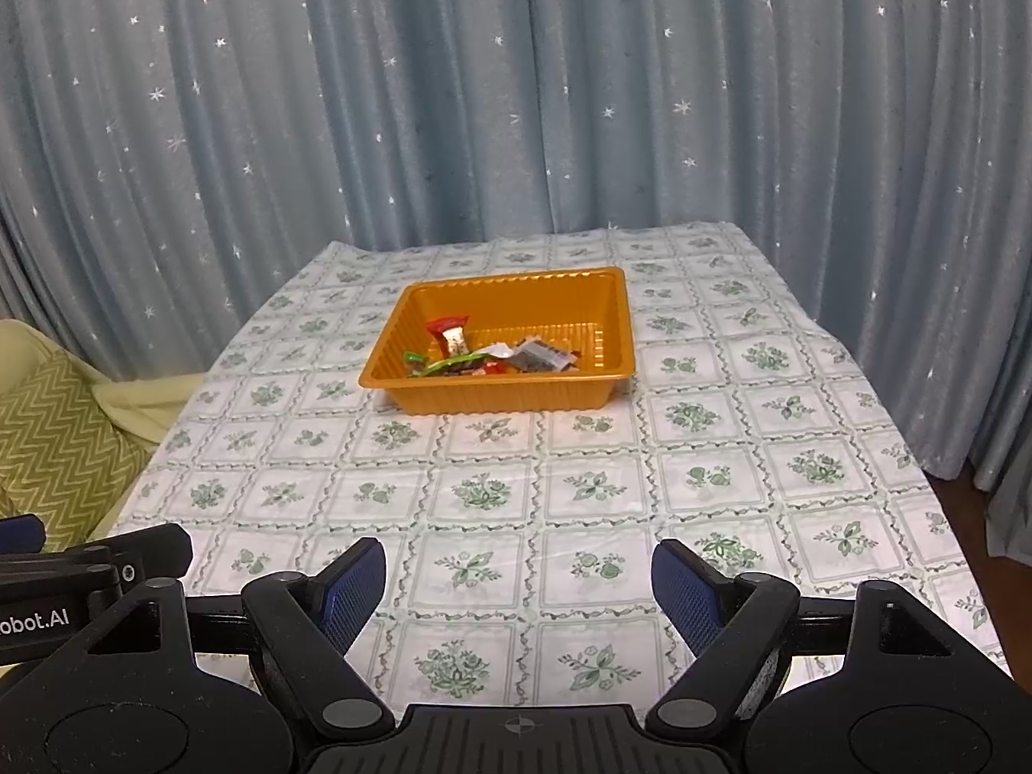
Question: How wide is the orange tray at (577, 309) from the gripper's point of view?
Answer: Approximately 27.7 cm.

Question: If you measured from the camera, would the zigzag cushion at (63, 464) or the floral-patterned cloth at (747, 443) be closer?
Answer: The floral-patterned cloth.

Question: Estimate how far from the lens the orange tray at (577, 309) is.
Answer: Approximately 69.9 cm.

